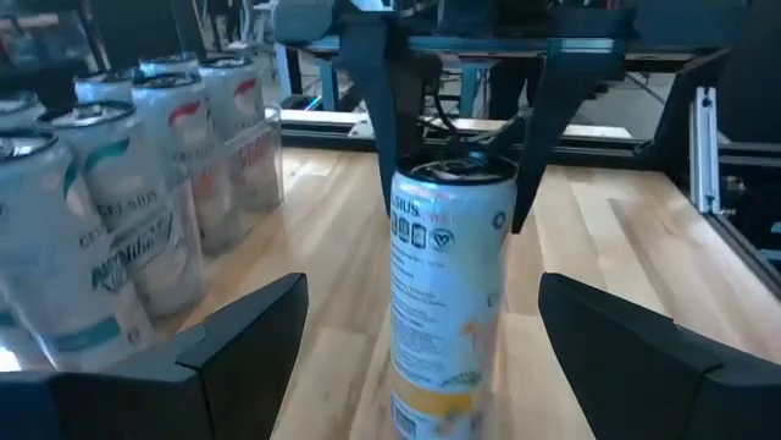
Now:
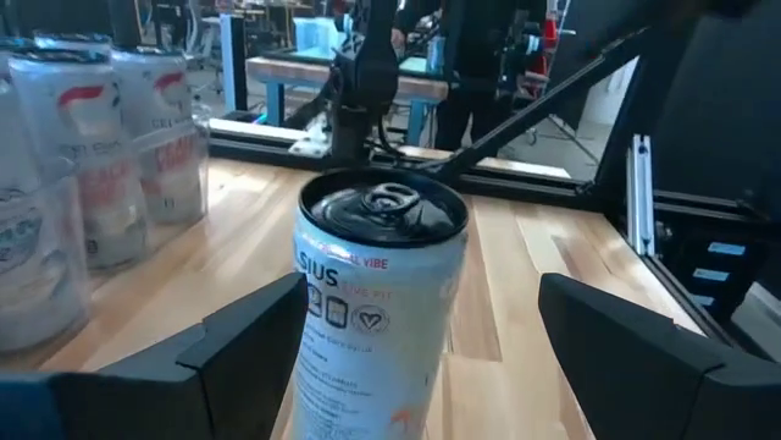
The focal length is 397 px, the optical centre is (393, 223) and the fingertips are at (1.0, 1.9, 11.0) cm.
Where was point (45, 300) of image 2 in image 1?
[178, 278]
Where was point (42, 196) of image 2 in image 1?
[170, 198]
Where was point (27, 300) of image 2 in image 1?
[167, 278]
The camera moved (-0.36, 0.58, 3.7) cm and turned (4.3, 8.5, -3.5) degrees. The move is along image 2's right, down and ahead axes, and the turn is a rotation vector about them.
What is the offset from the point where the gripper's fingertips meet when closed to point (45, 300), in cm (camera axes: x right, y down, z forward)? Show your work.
In image 1: (178, 278)
Lens distortion: small
Without the rotation = (178, 278) rotated by (-4.3, -8.5, 3.5) degrees = (87, 299)
Disparity in x = 87 - 45 = 42 px
Pixels from centre = 87 - 393 = -306 px
Depth = (focal length · move right - pixels from centre · move ahead) / disparity = (397 · (-0.36) - (-306) · 3.7) / 42 = (-142.92 - (-1132.2)) / 42 = 989.28 / 42 = 23.6 cm
Right of the camera ≈ -21.0 cm
Down from the camera ≈ 4.6 cm
From the fingertips = (right, down, depth) - fingertips = (-21.0, 4.6, 23.6) - (1.0, 1.9, 11.0) = (-22.0, 2.7, 12.6) cm
Between the fingers? no
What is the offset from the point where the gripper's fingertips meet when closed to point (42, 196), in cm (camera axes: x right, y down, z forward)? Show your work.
In image 1: (170, 198)
Lens distortion: small
Without the rotation = (170, 198) rotated by (-4.3, -8.5, 3.5) degrees = (87, 210)
Disparity in x = 87 - 42 = 45 px
Pixels from centre = 87 - 393 = -306 px
Depth = (focal length · move right - pixels from centre · move ahead) / disparity = (397 · (-0.36) - (-306) · 3.7) / 45 = (-142.92 - (-1132.2)) / 45 = 989.28 / 45 = 22.0 cm
Right of the camera ≈ -19.8 cm
Down from the camera ≈ -1.5 cm
From the fingertips = (right, down, depth) - fingertips = (-19.8, -1.5, 22.0) - (1.0, 1.9, 11.0) = (-20.8, -3.4, 11.0) cm
Between the fingers? no
